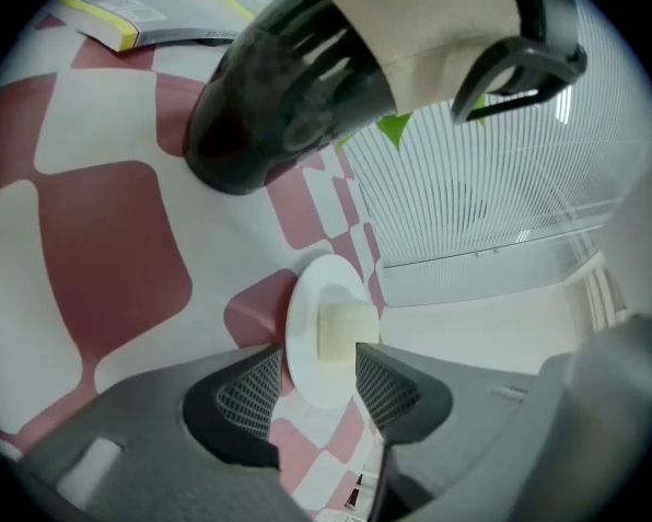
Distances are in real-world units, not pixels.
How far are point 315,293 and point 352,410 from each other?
14.1cm

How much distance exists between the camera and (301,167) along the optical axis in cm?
16.2

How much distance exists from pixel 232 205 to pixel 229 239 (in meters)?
0.022

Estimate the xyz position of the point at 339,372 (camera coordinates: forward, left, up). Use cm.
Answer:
(13.6, -1.3, -10.5)

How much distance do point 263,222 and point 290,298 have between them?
55mm

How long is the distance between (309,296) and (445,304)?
77.49 inches

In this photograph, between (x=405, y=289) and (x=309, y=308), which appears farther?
(x=405, y=289)

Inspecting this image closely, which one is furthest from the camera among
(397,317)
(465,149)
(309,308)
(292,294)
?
(397,317)

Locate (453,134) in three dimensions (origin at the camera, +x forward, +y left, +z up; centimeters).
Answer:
(27.3, -29.9, 30.3)

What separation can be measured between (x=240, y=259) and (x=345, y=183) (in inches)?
9.00

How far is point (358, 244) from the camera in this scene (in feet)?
0.781

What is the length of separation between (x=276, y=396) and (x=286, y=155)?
0.147 metres

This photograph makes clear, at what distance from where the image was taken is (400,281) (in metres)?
1.078

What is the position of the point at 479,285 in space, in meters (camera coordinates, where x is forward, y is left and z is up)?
(1.001, -1.201, -0.183)

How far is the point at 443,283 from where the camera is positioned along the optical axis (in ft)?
3.438

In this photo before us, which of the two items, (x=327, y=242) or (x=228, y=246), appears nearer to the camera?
(x=228, y=246)

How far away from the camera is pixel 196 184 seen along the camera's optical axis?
71 mm

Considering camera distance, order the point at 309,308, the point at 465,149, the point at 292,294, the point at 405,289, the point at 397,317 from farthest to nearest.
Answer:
the point at 397,317
the point at 405,289
the point at 465,149
the point at 309,308
the point at 292,294

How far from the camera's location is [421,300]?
148.2cm

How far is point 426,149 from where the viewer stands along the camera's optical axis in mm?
328

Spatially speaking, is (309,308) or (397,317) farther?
(397,317)

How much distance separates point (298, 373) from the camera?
103 millimetres

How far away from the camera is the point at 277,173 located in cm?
8.6
